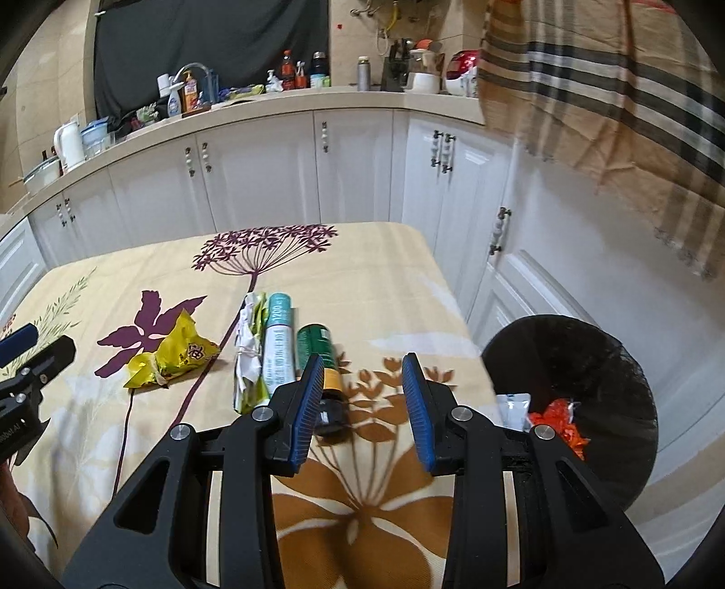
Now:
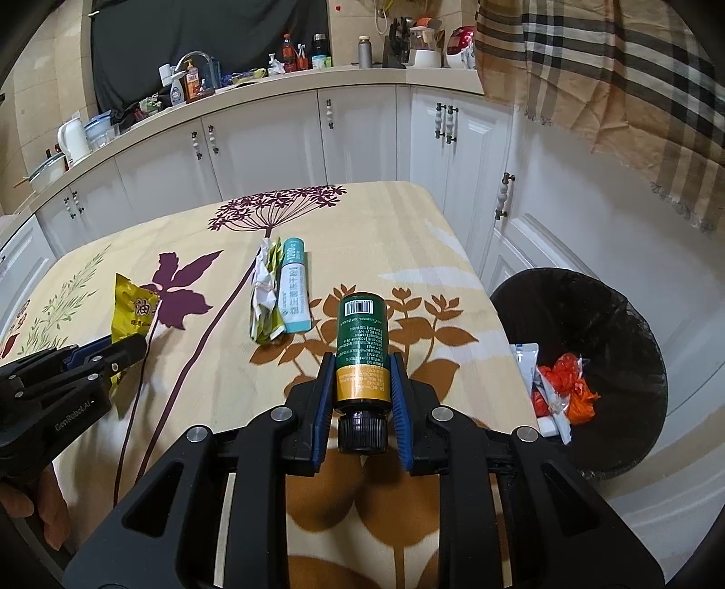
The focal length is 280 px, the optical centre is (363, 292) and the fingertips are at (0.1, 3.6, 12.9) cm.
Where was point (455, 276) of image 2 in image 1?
[449, 343]
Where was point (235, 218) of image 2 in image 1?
[221, 258]
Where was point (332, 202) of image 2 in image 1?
[322, 247]
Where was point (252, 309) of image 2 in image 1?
[236, 377]
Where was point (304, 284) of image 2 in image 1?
[290, 350]
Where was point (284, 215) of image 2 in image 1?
[272, 259]
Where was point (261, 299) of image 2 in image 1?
[244, 368]
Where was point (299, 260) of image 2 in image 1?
[285, 321]
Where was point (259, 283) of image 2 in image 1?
[243, 348]
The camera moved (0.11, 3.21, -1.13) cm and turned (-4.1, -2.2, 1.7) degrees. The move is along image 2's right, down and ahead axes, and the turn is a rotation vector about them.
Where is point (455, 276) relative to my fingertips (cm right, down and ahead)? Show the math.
Same point in image 1: (449, 343)
Lens distortion: too large to triangulate
Depth by eye: about 20.0 cm
Right of the camera: about 6.8 cm
Down from the camera: about -1.2 cm
From the fingertips = (right, down, depth) - fingertips = (6.8, -1.2, 20.0) - (0.1, 3.6, 12.9) = (6.7, -4.8, 7.1) cm
Would the fingertips close on that exact spot? no
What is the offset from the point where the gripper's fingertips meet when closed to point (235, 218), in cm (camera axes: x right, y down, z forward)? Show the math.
Same point in image 1: (221, 258)
Lens distortion: too large to triangulate
Depth by eye: about 29.4 cm
Right of the camera: about -14.9 cm
Down from the camera: about -8.6 cm
From the fingertips = (right, down, depth) - fingertips = (-14.9, -8.6, 29.4) - (0.1, 3.6, 12.9) = (-15.0, -12.2, 16.5) cm
Would the fingertips close on that exact spot? no
